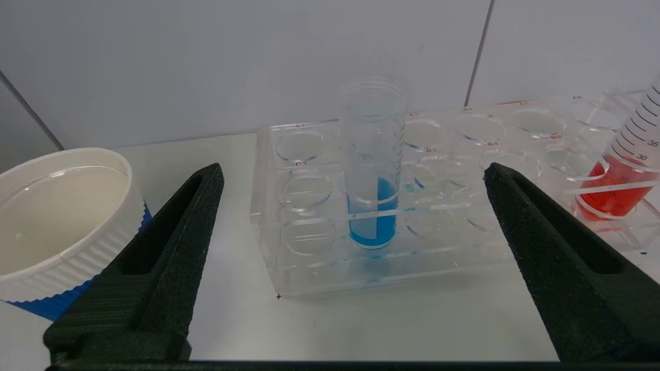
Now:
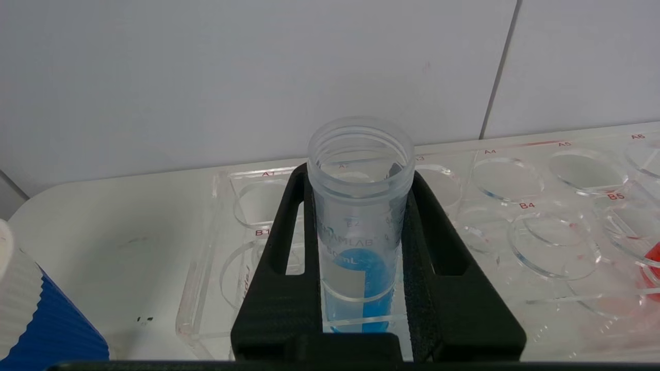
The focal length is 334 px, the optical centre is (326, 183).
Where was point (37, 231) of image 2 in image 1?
hidden
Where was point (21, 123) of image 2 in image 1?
[71, 96]
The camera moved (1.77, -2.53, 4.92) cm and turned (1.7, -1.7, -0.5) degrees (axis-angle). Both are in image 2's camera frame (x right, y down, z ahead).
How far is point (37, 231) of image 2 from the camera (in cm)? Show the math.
Match in image 1: hidden, so can't triangulate
Estimated depth ≈ 27.1 cm
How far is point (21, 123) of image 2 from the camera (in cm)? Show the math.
Match in image 1: (71, 96)
Lens distortion: small
Without the rotation = (71, 96) rotated by (-1.7, 1.7, 0.5) degrees = (89, 106)
Disparity in x = 89 - 21 = 68 px
Pixels from centre = 89 - 326 = -237 px
Depth = (focal length * move right - pixels from centre * move ahead) / disparity = (334 * 1.77 - (-237) * 4.92) / 68 = (591.18 - (-1166.04)) / 68 = 1757.22 / 68 = 25.8 cm
